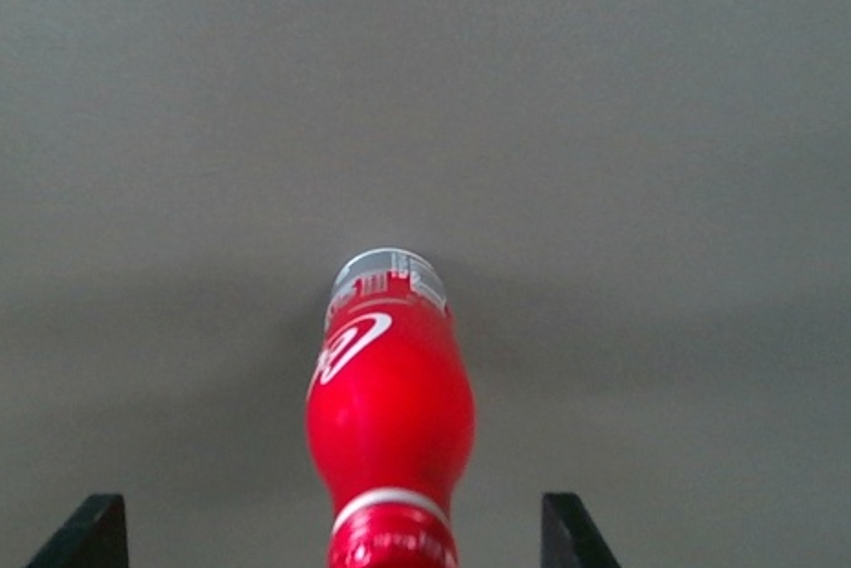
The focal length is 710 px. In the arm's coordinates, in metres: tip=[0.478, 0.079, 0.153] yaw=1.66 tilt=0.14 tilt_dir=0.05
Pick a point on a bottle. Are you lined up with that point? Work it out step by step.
Bottle: at (388, 405)
Going straight down, the gripper lands at: (326, 507)
Offset right in the picture ~ 0.014 m
Offset up in the picture ~ 0.012 m
Picture right, in the arm's axes = (cos(yaw), sin(yaw)) = (cos(1.66), sin(1.66)) = (-0.089, 0.996)
Picture up, in the arm's axes = (-sin(yaw), cos(yaw)) = (-0.996, -0.089)
Move = offset right * picture right + offset up * picture up = 0.014 * (-0.089, 0.996) + 0.012 * (-0.996, -0.089) = (-0.013, 0.013) m
Goal = tip + move = (0.478, 0.079) + (-0.013, 0.013) = (0.465, 0.092) m
Distance to move = sqrt((-0.013)**2 + 0.013**2) = 0.018 m
Lined up (within 0.02 m)? 0.018 < 0.02, so yes
